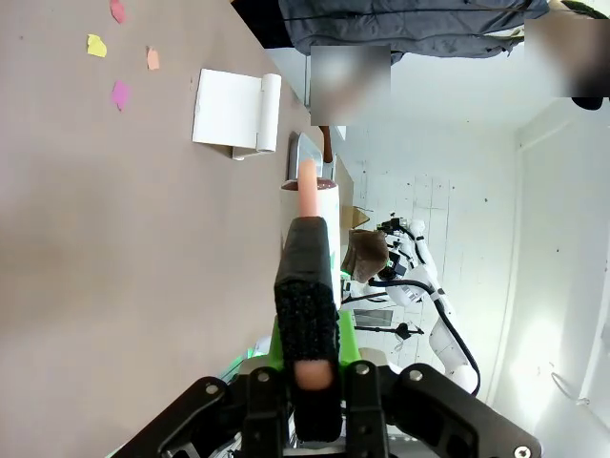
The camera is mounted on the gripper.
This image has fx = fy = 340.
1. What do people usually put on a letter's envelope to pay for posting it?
A postage stamp
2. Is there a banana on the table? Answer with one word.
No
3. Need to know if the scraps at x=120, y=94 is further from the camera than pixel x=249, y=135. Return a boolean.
false
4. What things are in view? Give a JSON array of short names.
["table", "small colored scraps", "white sheet with a curled edge", "white cylindrical container", "black and green gripper", "white robot arm", "person in dark gray clothes", "white walls"]
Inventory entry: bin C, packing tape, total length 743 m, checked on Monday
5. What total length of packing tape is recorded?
743 m
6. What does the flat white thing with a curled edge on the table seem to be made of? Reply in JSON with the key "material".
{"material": "paper"}
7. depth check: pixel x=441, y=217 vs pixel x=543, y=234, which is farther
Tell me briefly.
That would be pixel x=441, y=217.
